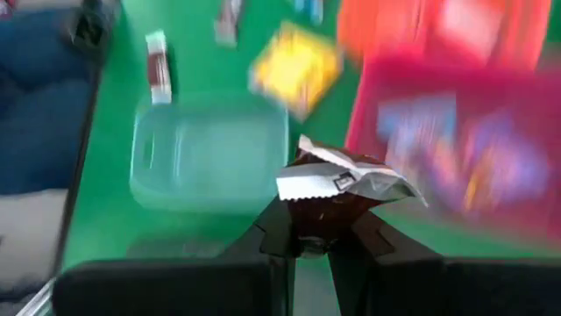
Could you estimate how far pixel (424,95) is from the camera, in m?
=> Somewhere near 0.273 m.
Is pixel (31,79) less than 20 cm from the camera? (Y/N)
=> N
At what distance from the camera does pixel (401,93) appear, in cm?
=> It's 27.9 cm away.
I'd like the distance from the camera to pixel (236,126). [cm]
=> Around 31.4 cm.
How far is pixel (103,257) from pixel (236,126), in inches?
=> About 8.8 in apart.
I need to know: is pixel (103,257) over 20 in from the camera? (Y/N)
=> N
